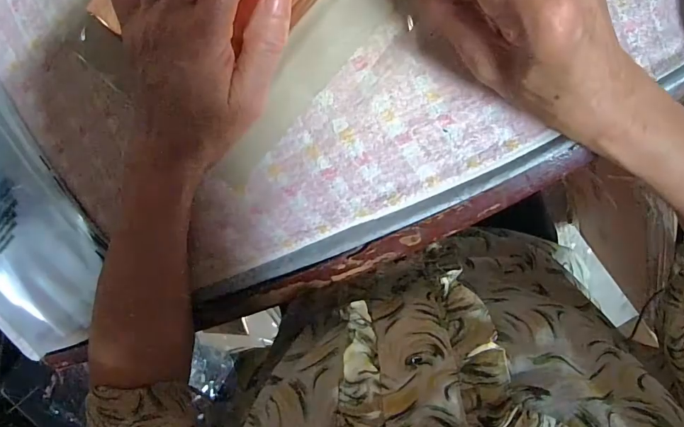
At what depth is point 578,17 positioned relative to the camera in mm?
138

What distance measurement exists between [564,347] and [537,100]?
15.1cm

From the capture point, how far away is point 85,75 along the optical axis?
0.262m

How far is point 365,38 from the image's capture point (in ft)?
0.799

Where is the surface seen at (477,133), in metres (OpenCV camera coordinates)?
(0.088, -0.049, 0.269)

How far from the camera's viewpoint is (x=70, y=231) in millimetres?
317

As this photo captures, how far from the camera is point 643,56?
23.4cm

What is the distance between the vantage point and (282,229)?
30.6 centimetres

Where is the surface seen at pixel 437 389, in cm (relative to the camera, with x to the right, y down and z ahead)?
(5.5, 10.4, 23.6)

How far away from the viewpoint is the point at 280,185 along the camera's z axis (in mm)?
292

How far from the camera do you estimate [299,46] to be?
0.246 metres

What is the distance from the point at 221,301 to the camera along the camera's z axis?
0.332 metres

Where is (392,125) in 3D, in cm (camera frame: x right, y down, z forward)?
(3.2, -5.5, 27.0)
